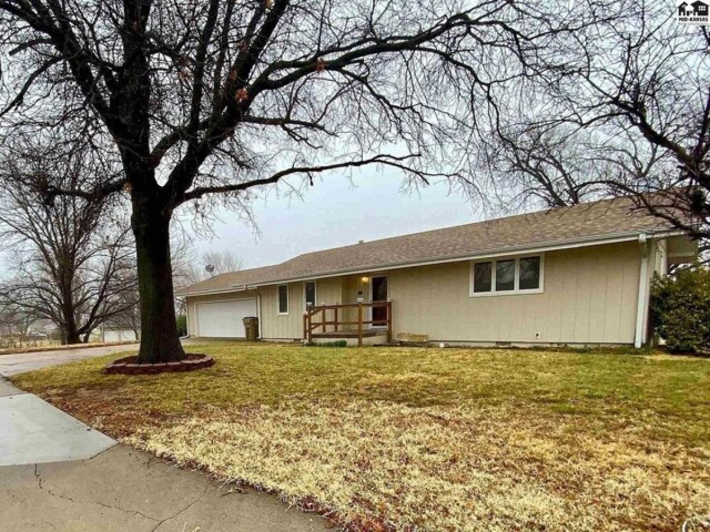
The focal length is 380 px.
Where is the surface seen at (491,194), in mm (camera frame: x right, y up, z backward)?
(2254, 1188, -6234)

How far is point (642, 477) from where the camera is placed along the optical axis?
2293 millimetres

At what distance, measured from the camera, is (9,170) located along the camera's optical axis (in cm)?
553

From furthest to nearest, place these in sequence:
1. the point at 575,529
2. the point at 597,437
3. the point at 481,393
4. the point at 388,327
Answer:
the point at 388,327, the point at 481,393, the point at 597,437, the point at 575,529

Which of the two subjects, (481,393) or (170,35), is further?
(481,393)

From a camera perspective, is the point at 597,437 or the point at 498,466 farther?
the point at 597,437

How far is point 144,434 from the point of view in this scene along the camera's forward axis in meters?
3.27

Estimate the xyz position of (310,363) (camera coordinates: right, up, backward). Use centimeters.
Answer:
(-87, -189, -732)

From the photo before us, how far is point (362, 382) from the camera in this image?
536 cm

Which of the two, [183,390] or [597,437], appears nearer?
[597,437]

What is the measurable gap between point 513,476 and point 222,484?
1829mm

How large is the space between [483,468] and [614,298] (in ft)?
23.8

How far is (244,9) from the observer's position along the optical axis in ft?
12.0

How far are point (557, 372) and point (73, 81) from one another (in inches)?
279

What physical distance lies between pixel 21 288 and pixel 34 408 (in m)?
21.3

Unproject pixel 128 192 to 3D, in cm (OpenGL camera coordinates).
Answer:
(-428, 138, -711)

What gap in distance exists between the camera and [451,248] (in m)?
10.4

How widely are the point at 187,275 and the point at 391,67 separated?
93.9ft

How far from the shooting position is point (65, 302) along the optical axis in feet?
65.8

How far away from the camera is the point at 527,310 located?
356 inches

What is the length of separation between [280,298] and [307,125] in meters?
9.61

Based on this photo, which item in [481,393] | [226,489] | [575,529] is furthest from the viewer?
[481,393]

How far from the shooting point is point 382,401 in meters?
4.27
